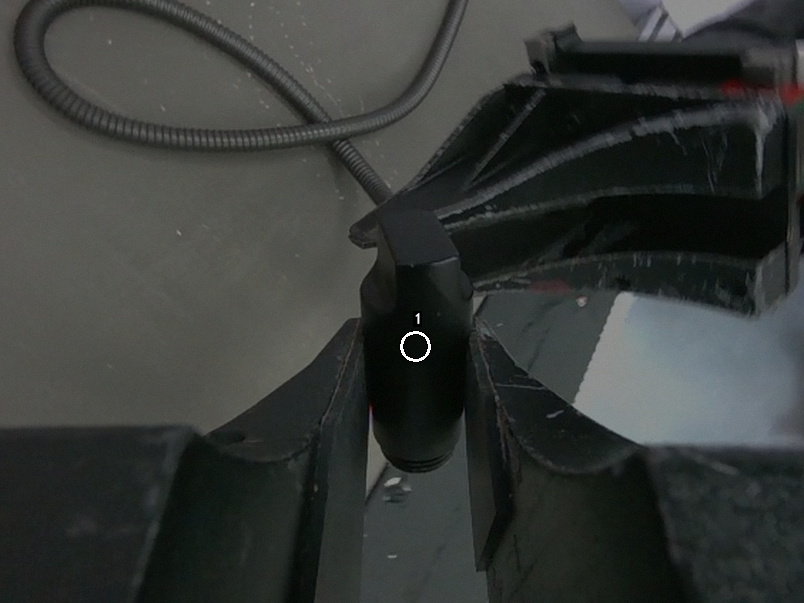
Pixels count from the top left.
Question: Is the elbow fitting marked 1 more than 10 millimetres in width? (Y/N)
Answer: Y

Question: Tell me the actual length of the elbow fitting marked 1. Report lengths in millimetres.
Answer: about 64 millimetres

